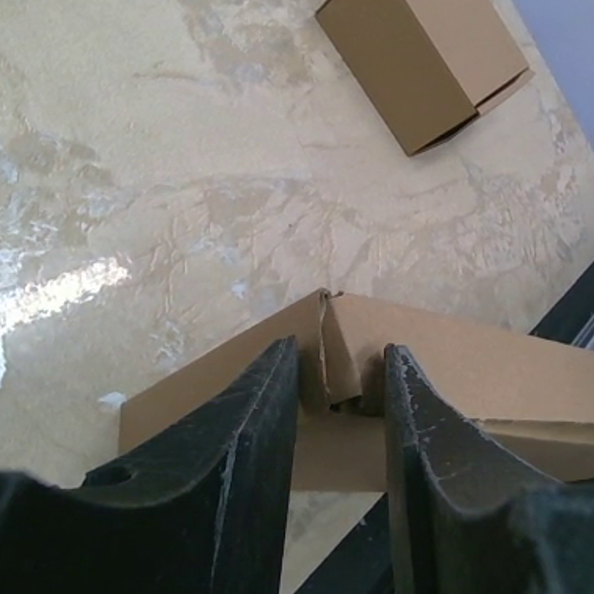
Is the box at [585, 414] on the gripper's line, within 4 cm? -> no
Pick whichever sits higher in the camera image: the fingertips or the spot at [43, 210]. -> the spot at [43, 210]
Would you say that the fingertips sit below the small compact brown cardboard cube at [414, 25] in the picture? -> yes
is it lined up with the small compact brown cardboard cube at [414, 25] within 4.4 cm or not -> no
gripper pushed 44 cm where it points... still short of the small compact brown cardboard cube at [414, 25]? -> no
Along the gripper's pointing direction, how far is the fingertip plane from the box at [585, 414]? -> 1.0 cm
